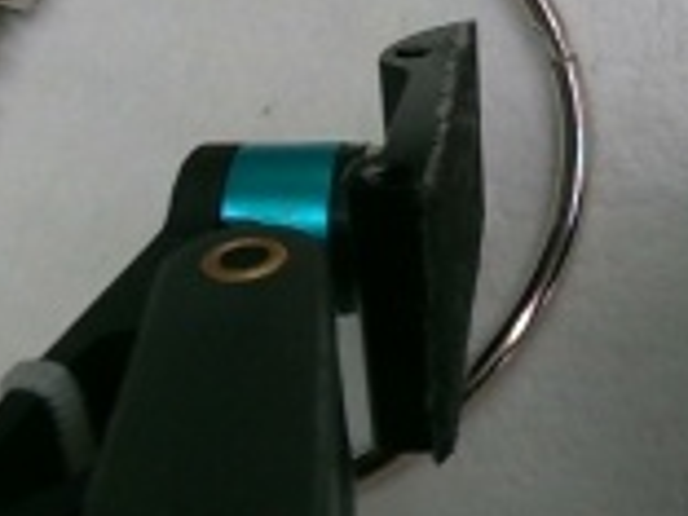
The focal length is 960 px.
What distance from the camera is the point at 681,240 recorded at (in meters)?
0.104

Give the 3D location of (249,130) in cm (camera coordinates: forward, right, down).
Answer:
(12.3, -1.1, -1.6)

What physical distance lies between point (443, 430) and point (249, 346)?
2.3 cm

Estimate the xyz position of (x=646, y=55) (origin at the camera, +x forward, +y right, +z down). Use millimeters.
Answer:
(114, 38, -25)

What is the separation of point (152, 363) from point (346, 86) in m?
0.062

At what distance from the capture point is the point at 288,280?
7.4cm

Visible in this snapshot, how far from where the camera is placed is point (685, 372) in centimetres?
9.9

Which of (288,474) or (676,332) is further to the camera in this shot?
(676,332)

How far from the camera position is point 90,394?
7.8 cm

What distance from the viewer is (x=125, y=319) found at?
8.2 cm

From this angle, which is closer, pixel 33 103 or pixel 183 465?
pixel 183 465

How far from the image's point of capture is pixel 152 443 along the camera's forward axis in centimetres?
6.2

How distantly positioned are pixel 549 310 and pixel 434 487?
0.022 m

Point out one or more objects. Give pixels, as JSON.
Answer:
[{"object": "key ring", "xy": [280, 134]}]

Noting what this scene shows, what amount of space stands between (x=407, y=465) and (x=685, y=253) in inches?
1.50

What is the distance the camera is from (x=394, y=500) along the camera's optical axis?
102mm

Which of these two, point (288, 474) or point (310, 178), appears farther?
point (310, 178)

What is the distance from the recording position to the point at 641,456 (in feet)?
0.320
